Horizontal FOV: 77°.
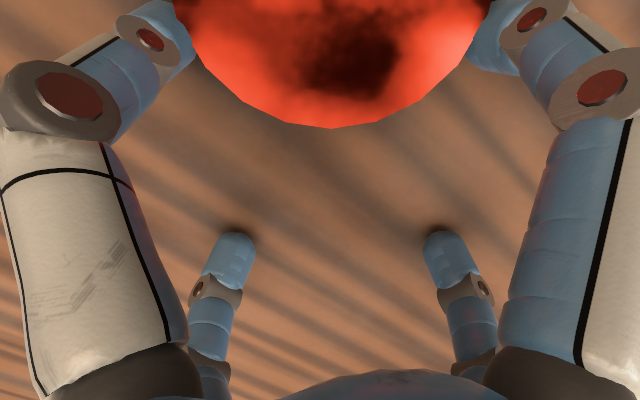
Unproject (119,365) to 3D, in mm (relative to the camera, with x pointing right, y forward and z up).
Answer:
(-22, 45, -18)

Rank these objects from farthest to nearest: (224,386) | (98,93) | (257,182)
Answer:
1. (257,182)
2. (224,386)
3. (98,93)

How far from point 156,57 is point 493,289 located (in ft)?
0.519

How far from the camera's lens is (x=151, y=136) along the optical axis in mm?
126

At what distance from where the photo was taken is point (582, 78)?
6.0 cm

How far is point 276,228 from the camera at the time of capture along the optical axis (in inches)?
6.01

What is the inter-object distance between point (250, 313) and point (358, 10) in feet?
0.479

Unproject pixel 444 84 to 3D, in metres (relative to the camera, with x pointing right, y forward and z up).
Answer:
(0.035, 0.113, 0.032)

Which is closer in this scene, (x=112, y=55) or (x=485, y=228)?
(x=112, y=55)

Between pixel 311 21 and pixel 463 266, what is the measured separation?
92mm

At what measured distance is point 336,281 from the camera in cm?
17.4

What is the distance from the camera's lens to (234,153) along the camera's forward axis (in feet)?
0.426

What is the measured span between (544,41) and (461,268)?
0.272ft

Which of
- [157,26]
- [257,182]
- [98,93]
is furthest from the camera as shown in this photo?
[257,182]

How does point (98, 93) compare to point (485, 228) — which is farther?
point (485, 228)

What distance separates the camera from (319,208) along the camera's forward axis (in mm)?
145

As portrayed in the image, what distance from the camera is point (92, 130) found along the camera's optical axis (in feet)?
0.189

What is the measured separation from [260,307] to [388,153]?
10.1 cm

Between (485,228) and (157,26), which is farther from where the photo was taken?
(485,228)

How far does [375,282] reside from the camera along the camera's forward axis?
0.569ft

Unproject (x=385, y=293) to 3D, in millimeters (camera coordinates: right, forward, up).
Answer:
(29, 179, -41)

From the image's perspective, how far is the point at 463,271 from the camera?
136 mm
